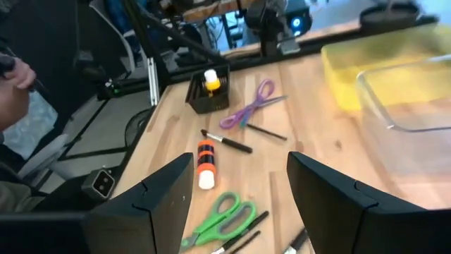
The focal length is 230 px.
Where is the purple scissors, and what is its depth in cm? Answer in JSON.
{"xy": [262, 101], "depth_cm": 55.8}
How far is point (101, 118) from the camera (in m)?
2.516
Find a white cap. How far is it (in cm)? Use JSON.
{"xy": [206, 176], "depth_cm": 39.7}
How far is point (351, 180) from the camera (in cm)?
7.9
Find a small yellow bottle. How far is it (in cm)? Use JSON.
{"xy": [212, 80], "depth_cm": 53.9}
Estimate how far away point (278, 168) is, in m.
0.402
